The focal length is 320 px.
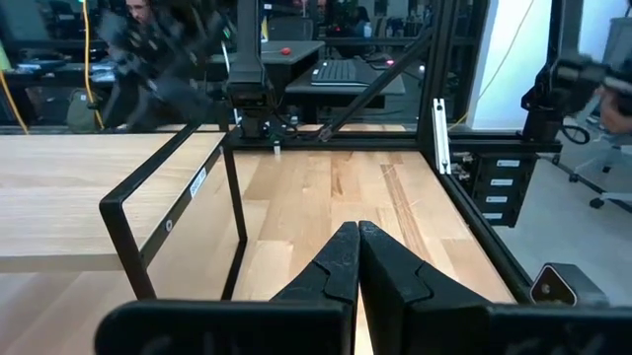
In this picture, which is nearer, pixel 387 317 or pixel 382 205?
pixel 387 317

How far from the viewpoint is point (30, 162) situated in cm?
27.1

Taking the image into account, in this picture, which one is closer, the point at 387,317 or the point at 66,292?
the point at 387,317

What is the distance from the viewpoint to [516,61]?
2766 millimetres

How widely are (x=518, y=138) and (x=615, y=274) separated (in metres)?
1.37

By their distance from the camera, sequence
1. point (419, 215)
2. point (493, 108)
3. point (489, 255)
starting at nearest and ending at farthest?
point (489, 255)
point (419, 215)
point (493, 108)

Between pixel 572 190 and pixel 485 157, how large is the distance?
2.13 m

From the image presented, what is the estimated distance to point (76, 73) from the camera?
71.18 inches

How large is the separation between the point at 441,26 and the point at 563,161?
273.7 centimetres

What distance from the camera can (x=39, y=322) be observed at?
302 millimetres

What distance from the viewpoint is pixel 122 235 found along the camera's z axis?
0.519 ft

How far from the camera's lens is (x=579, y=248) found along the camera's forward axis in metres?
1.66

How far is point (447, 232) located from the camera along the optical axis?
0.43m

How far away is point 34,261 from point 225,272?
210mm

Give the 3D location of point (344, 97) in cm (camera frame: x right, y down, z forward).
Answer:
(7.2, -24.0, 91.5)

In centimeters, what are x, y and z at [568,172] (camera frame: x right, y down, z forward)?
(194.3, -6.7, 246.3)

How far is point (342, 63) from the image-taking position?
4.019 feet

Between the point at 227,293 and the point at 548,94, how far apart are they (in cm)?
68.0

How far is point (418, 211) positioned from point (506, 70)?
9.859 feet

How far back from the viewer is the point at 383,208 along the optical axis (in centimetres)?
48.1

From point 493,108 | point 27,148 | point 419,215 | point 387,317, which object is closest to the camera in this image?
point 387,317

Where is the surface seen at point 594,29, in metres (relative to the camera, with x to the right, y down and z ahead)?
(2.059, -1.133, 2.362)
